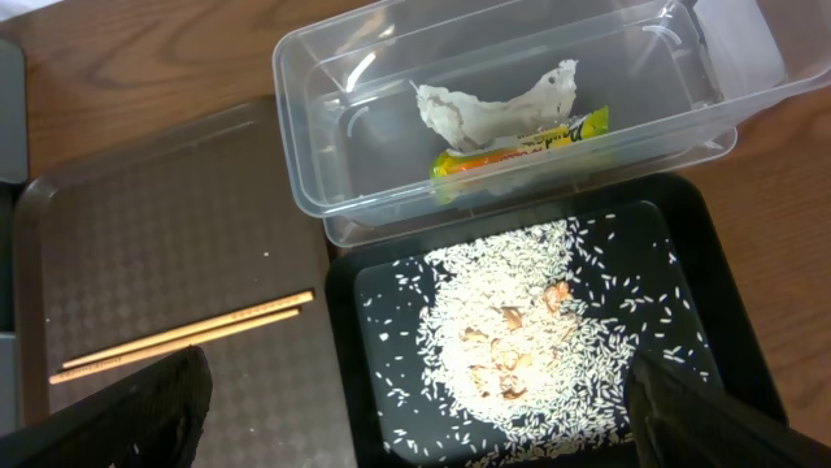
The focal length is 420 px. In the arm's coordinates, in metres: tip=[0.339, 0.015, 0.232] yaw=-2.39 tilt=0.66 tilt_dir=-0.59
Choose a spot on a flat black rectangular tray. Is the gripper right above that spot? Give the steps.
Flat black rectangular tray: pixel (708, 391)
Spot straight below the gripper: (465, 341)
Gap right in the picture ≈ 0.054 m
Gap up in the picture ≈ 0.003 m
Picture right, in the arm's axes = (cos(yaw), sin(yaw)) = (cos(-2.39), sin(-2.39)) = (-0.731, -0.683)
Picture up, in the arm's axes = (-sin(yaw), cos(yaw)) = (0.683, -0.731)
Move = gap right · picture right + gap up · picture up = 0.054 · (-0.731, -0.683) + 0.003 · (0.683, -0.731) = (-0.037, -0.039) m
Target = tip + move = (0.339, 0.015) + (-0.037, -0.039) = (0.302, -0.024) m
Length of the move = √((-0.037)² + (-0.039)²) = 0.054 m
Lined up (within 0.02 m)? 0.054 ≥ 0.02, so no
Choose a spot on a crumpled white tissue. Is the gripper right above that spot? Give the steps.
Crumpled white tissue: pixel (494, 107)
Spot straight below the gripper: (465, 341)
Gap right in the picture ≈ 0.026 m
Gap up in the picture ≈ 0.181 m
Picture right, in the arm's axes = (cos(yaw), sin(yaw)) = (cos(-2.39), sin(-2.39)) = (-0.731, -0.683)
Picture up, in the arm's axes = (-sin(yaw), cos(yaw)) = (0.683, -0.731)
Move = gap right · picture right + gap up · picture up = 0.026 · (-0.731, -0.683) + 0.181 · (0.683, -0.731) = (0.105, -0.150) m
Target = tip + move = (0.339, 0.015) + (0.105, -0.150) = (0.444, -0.135) m
Length of the move = √(0.105² + (-0.150)²) = 0.183 m
Lined up (within 0.02 m)? 0.183 ≥ 0.02, so no
